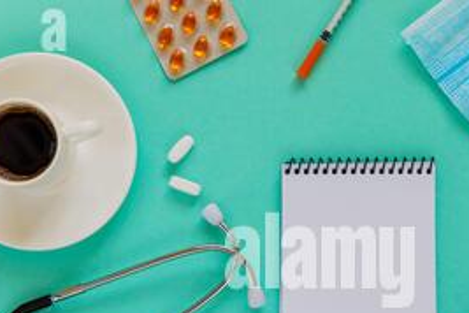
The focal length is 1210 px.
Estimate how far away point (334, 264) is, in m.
0.853
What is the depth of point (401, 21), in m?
0.855
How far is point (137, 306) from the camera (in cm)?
86.1
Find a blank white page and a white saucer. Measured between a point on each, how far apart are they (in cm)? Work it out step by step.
Blank white page: at (359, 310), depth: about 85.2 cm
White saucer: at (86, 166), depth: about 82.2 cm
Gap across the image: about 21.0 cm
Depth gap = 85.2 - 82.2 = 3.0 cm
Total distance = sqrt(gap across the image^2 + depth gap^2) = sqrt(21.0^2 + 3.0^2) = 21.2 cm
